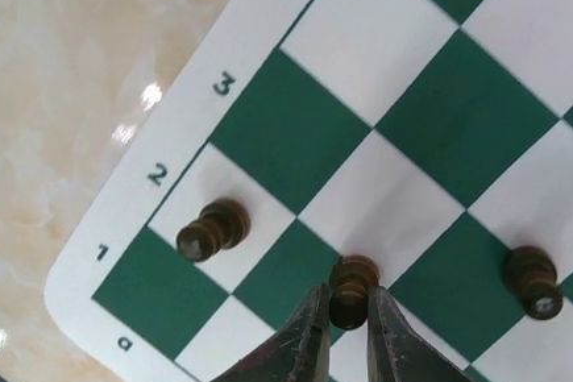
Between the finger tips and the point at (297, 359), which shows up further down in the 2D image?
the point at (297, 359)

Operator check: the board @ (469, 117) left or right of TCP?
right

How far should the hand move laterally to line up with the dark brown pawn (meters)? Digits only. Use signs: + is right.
0.001

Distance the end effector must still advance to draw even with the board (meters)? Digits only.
0.038

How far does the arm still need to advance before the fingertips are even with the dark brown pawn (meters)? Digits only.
0.009

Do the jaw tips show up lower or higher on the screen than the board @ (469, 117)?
lower

